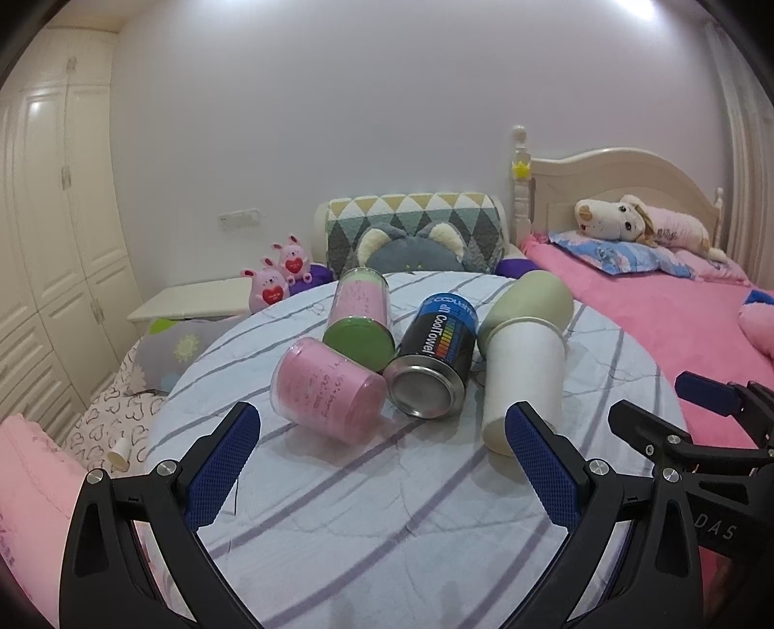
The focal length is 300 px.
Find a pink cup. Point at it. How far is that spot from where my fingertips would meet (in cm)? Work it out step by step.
Where the fingertips would meet: at (379, 395), depth ≈ 13.1 cm
Pink cup: at (320, 389), depth ≈ 19.6 cm
Ahead = object depth - fingertip depth = 19.6 - 13.1 = 6.5 cm
Right of the fingertips ≈ -4.0 cm
Down from the fingertips ≈ 1.4 cm
Distance = √(ahead² + right² + down²) = √(6.5² + (-4.0)² + 1.4²) = 7.8 cm
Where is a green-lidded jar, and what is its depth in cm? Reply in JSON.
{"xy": [358, 328], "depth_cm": 26.2}
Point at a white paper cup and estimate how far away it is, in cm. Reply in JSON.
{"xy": [528, 348], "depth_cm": 19.9}
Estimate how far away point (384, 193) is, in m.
1.204
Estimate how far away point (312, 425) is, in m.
0.203
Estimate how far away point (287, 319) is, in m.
0.406
